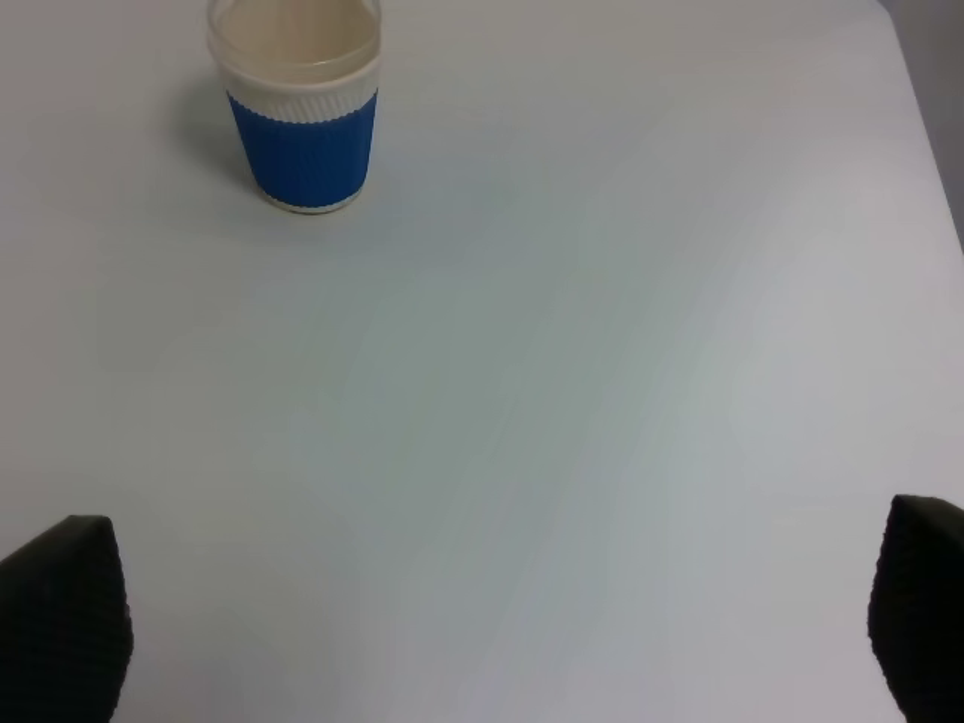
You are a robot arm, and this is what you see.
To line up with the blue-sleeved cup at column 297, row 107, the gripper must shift left.
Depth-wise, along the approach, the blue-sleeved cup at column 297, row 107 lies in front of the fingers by 234 millimetres.
